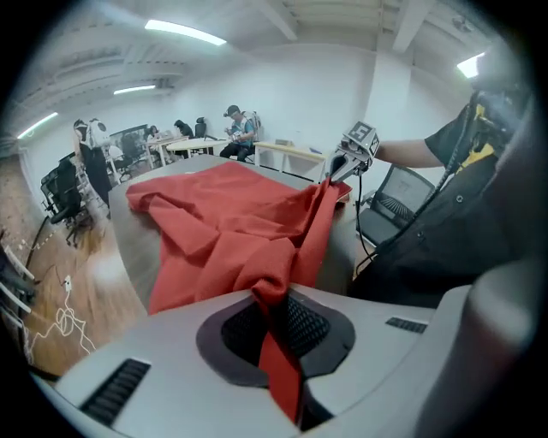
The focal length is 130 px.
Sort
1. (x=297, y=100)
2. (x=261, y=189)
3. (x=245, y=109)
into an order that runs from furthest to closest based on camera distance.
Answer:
(x=245, y=109)
(x=297, y=100)
(x=261, y=189)

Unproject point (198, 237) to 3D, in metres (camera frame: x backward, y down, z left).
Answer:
(-0.268, 0.045, 0.170)

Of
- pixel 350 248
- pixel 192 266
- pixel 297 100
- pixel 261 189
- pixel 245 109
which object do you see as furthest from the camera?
pixel 245 109

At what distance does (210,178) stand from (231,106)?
205.3 centimetres

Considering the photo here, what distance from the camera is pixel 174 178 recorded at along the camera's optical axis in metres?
0.447

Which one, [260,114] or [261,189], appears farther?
[260,114]

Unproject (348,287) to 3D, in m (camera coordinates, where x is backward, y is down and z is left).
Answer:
(-0.247, 0.160, -0.169)

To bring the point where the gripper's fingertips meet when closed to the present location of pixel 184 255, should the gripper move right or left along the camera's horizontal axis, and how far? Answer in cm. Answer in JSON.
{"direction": "left", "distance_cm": 20.4}

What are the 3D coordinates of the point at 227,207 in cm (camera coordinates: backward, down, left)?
(-38.4, -3.1, 14.0)

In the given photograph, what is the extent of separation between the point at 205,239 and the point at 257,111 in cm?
301.7

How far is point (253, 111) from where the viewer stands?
7.460 ft

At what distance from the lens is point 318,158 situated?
142.7cm

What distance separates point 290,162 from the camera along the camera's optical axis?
8.636ft

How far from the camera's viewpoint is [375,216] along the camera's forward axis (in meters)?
1.109

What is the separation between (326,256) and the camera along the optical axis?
1.023ft

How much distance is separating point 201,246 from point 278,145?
72.94 inches

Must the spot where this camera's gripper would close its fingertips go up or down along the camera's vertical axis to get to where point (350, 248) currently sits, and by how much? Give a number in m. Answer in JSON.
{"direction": "down", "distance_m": 0.037}

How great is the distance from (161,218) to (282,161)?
2734mm

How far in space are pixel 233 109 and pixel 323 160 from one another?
1680mm

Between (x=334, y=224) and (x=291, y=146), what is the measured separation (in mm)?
1621

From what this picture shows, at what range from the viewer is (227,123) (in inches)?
105.03

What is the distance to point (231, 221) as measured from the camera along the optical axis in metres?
0.327

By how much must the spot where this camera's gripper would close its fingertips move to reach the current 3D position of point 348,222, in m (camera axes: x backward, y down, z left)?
(-0.326, -0.034, -0.267)

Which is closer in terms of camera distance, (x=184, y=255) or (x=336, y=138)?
(x=184, y=255)

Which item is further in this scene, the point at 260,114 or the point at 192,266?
the point at 260,114

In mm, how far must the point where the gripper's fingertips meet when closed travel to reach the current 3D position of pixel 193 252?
224

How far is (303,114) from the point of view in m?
1.959
